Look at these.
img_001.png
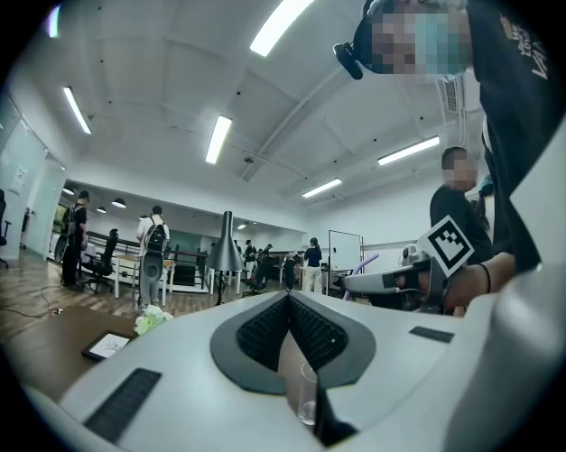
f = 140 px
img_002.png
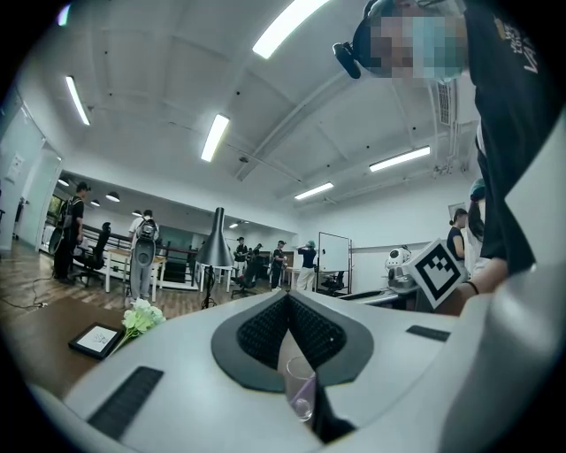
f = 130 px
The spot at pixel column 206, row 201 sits 3.37 meters from the camera.
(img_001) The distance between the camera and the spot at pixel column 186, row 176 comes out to 3.15 meters.
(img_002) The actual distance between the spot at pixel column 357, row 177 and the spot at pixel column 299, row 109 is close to 2.33 meters.
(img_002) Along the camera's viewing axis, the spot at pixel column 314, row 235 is 4.71 meters out.
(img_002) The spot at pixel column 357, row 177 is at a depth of 3.25 meters.
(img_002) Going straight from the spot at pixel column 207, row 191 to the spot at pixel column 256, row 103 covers 2.56 meters.
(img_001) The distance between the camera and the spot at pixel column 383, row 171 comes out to 2.89 meters.
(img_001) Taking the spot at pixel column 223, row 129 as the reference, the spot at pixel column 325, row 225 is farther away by 2.95 meters.
